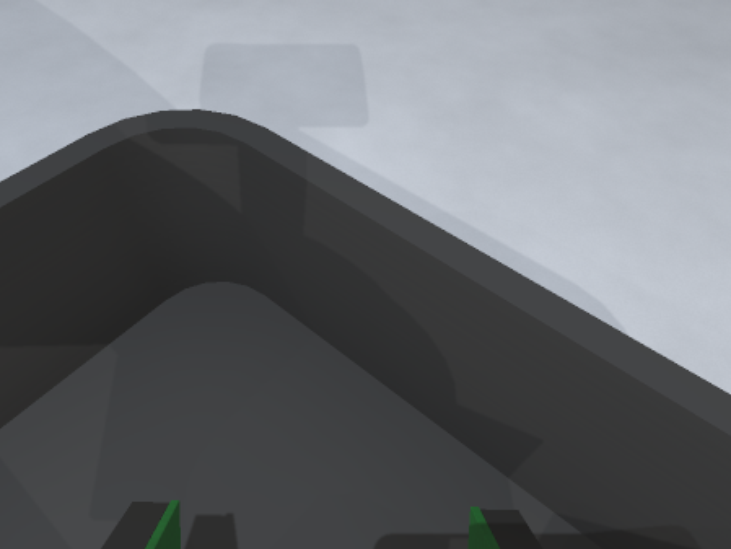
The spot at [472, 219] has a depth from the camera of 210 mm.
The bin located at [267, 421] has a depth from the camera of 148 mm.
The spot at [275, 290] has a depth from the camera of 167 mm.
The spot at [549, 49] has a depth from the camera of 294 mm.
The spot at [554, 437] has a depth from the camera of 119 mm.
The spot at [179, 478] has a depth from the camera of 135 mm.
